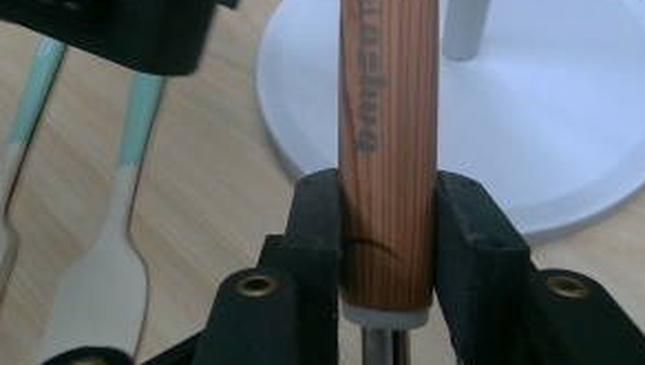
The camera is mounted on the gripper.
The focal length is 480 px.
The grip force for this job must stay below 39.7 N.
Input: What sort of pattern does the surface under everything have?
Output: It has a light wood-grain pattern.
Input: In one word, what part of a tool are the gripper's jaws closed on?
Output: Handle
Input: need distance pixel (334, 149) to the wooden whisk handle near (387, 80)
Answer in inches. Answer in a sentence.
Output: The distance is about 5.4 in.
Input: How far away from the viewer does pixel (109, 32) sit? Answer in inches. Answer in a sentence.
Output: It's about 3.6 in away.
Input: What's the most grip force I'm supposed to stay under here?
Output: 39.7 N
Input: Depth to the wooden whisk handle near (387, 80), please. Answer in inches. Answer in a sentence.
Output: The depth is 3.1 in.
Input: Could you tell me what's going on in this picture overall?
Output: A black gripper is holding a brown wooden handle with a grey end cap and a metal shaft. Behind it is a round white base with an upright post, and two utensils with teal handles and pale heads lie to the left. Everything sits over a light wood-grain surface.
